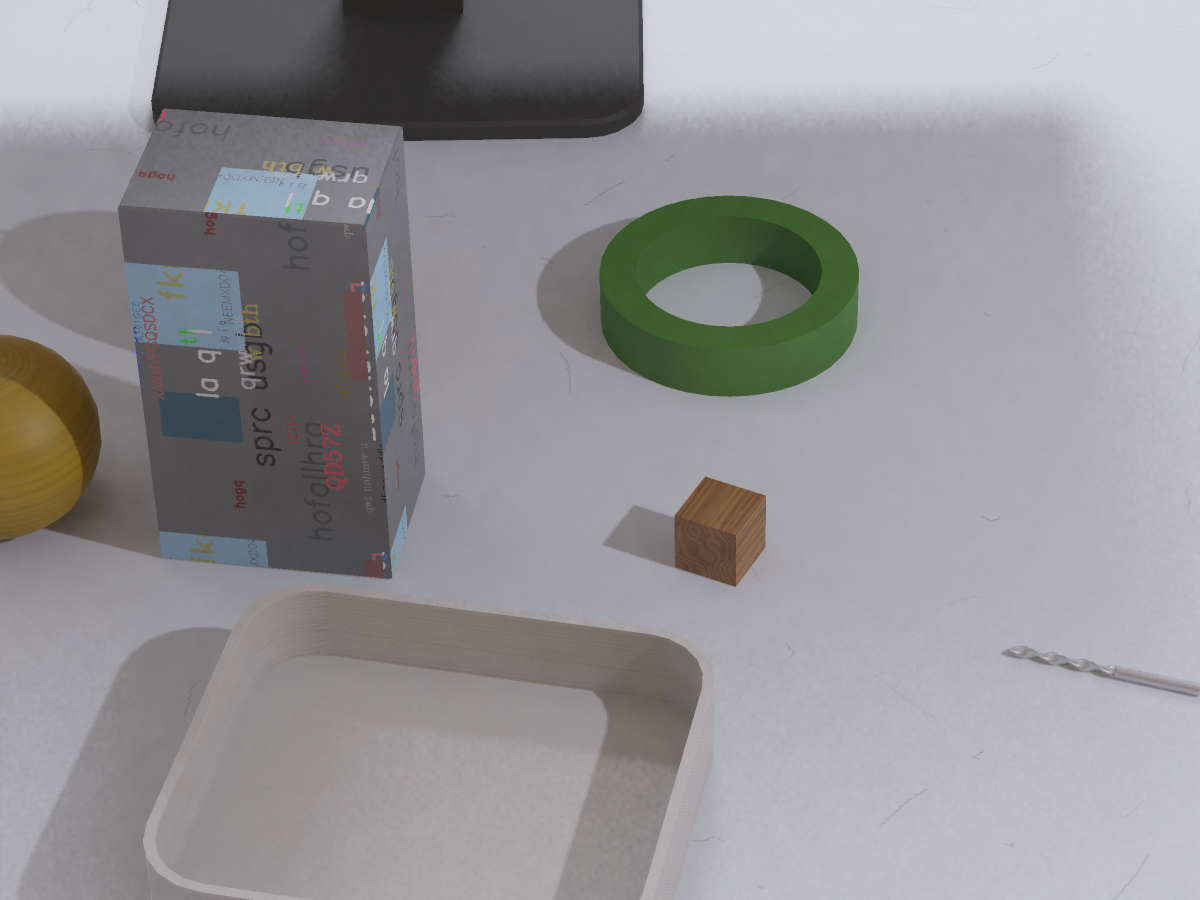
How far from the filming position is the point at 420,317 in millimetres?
1504

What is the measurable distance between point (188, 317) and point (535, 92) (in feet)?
1.132

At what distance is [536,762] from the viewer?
1.293 m

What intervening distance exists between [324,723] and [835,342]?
288 mm

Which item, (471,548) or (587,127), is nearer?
(471,548)

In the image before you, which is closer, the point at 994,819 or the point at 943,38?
the point at 994,819

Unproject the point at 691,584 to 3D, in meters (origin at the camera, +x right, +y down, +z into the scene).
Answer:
(0.035, 0.051, 1.371)

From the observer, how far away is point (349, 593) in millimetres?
1318

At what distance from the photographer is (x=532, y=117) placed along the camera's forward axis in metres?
1.600

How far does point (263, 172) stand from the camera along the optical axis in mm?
1299

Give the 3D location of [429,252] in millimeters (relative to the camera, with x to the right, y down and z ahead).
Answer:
(-72, -84, 1540)

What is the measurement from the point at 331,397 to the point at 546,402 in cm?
15.5

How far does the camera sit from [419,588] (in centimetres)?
137.2

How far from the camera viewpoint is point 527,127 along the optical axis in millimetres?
1598

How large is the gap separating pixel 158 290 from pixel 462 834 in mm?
225

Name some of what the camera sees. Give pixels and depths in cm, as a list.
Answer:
- block [720, 531]: 135.6 cm

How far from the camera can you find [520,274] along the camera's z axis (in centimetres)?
152.6

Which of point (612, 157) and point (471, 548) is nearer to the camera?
point (471, 548)
